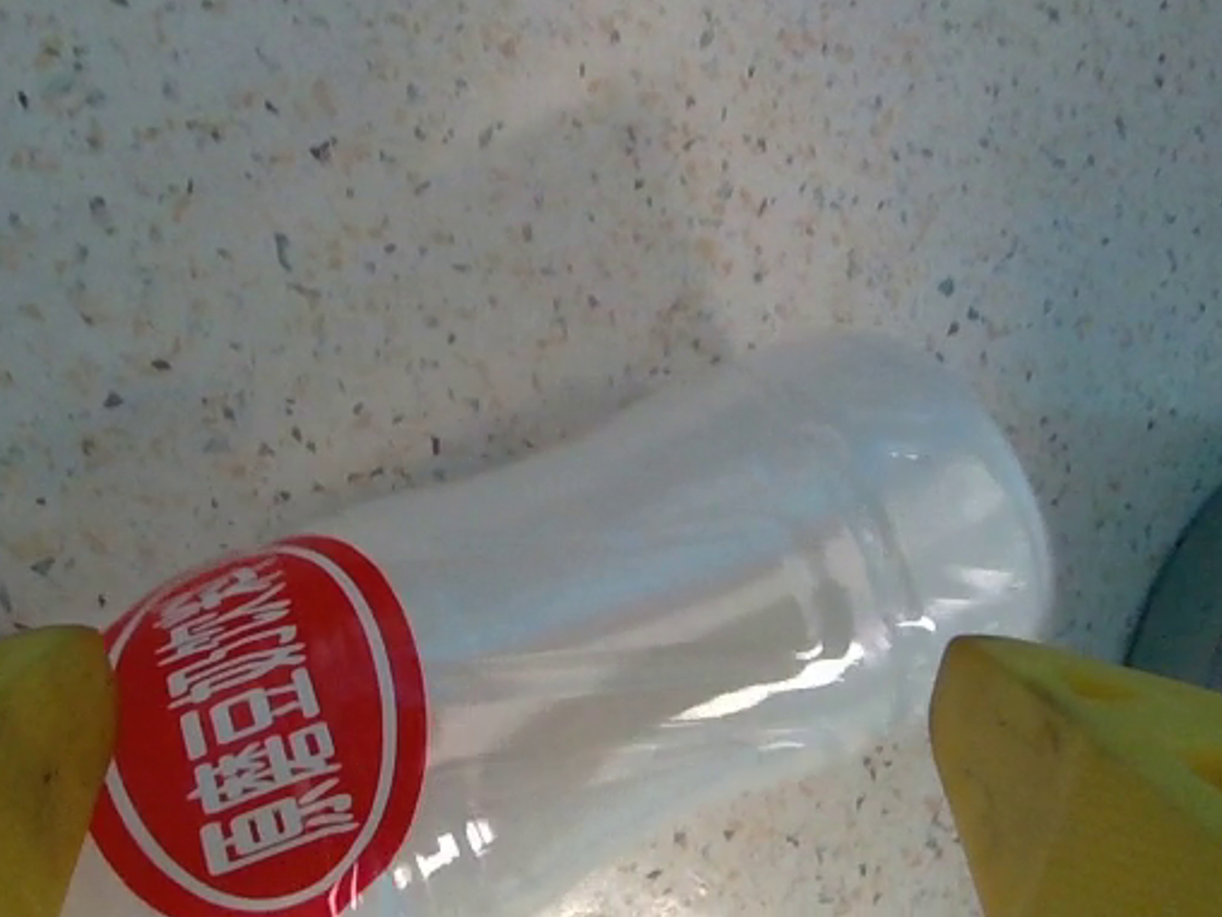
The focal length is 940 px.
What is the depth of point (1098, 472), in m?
0.209
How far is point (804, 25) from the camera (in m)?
0.194
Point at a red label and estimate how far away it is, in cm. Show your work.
Location: (263, 781)
Endpoints: (119, 728), (426, 728)
Apparent span = 426 − 119 = 307 px
True span ≈ 2.9 cm
Depth = focal length × true span ÷ apparent span = 940 × 2.9 ÷ 307 = 8.9 cm
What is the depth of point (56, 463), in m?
0.137
